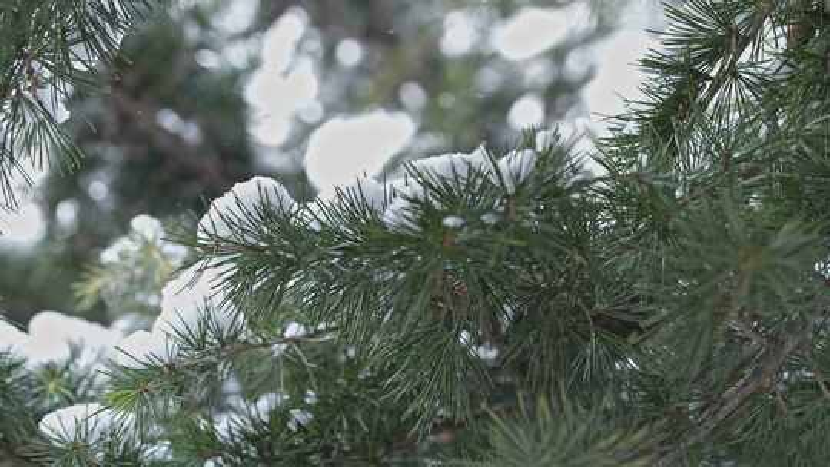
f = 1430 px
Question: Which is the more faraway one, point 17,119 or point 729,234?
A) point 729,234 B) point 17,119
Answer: B) point 17,119

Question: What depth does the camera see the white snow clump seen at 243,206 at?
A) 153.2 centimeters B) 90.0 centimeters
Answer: B) 90.0 centimeters

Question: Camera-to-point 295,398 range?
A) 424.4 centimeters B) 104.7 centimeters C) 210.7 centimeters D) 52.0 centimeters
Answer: B) 104.7 centimeters

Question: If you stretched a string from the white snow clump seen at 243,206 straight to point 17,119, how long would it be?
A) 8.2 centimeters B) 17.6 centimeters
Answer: B) 17.6 centimeters

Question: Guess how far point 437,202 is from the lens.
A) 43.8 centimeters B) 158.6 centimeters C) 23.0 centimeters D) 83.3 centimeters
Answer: D) 83.3 centimeters

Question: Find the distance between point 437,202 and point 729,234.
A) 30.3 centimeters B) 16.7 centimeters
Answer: B) 16.7 centimeters

